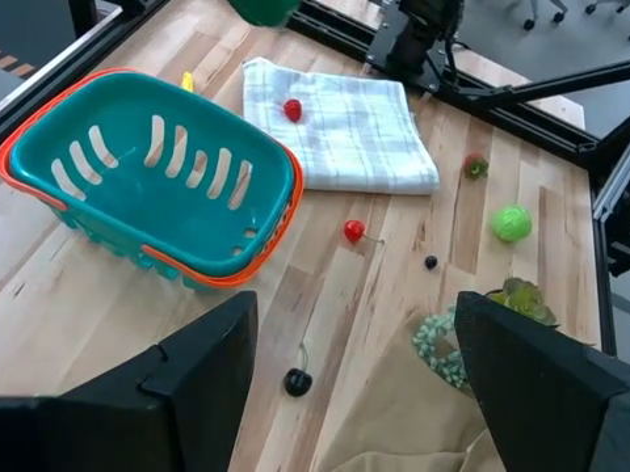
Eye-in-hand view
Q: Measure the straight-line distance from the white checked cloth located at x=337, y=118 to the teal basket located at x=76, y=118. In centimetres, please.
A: Approx. 31.2 cm
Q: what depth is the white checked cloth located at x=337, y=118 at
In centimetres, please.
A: Approx. 57.7 cm
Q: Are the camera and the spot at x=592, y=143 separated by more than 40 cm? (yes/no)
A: Yes
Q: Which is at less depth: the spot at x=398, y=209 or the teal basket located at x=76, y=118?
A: The teal basket located at x=76, y=118
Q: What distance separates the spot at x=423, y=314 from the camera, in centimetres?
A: Approx. 48.3 cm
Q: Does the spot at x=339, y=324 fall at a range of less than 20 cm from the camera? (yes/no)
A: No
